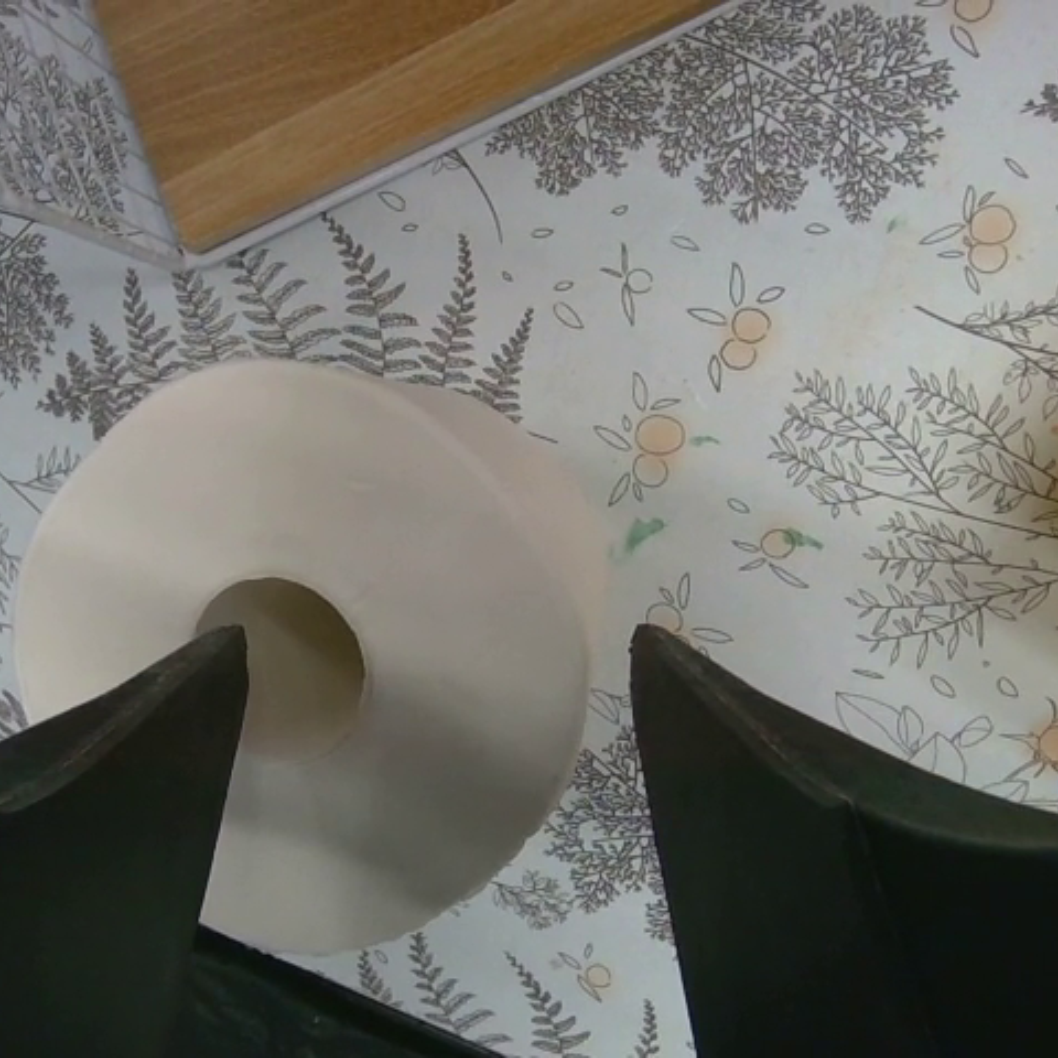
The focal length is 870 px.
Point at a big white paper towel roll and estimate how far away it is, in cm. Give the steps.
Position in the image: (402, 549)
Endpoints: (139, 408), (515, 849)
Size in the image = √((515 - 139)² + (849 - 408)²) = 580 px
True size ≈ 10.4 cm
Depth = focal length · true size / size in the image = 870 · 10.4 / 580 = 15.6 cm
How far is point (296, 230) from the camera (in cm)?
25.1
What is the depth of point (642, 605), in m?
0.24
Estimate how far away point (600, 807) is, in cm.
25.2
